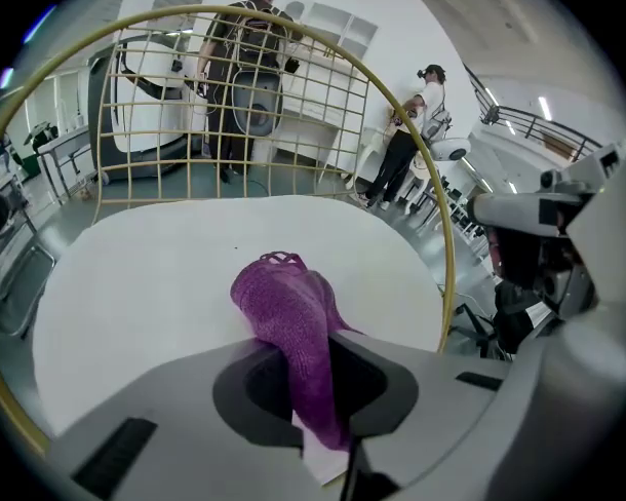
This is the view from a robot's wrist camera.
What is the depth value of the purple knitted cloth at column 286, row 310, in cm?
Roughly 8.2 centimeters from the viewpoint.
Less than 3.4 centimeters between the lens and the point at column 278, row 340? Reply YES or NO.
NO.
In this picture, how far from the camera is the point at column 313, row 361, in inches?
2.8 inches from the camera.
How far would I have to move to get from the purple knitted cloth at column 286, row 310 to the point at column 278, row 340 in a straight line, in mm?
Estimated: 17 millimeters.
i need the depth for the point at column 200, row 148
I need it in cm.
Around 122.2 centimeters.
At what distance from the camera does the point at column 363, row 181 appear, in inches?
Its depth is about 85.8 inches.
